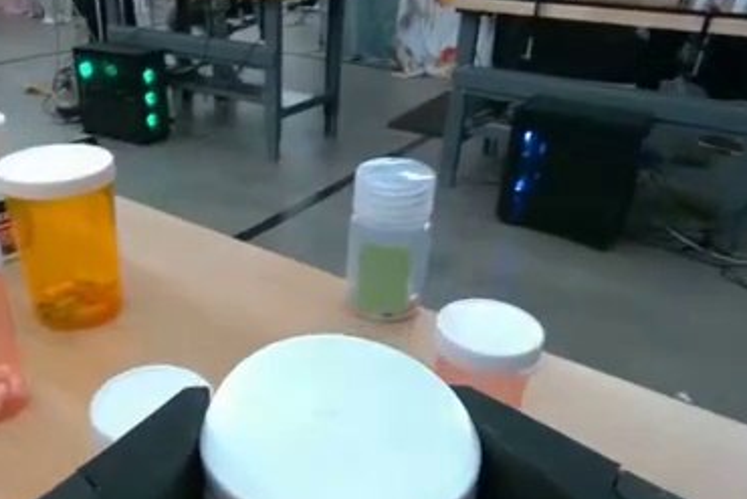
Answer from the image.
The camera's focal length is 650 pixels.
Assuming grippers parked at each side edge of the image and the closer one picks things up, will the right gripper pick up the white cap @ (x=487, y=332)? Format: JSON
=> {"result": "yes"}
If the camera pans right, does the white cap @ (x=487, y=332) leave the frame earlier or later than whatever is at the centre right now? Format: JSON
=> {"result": "later"}
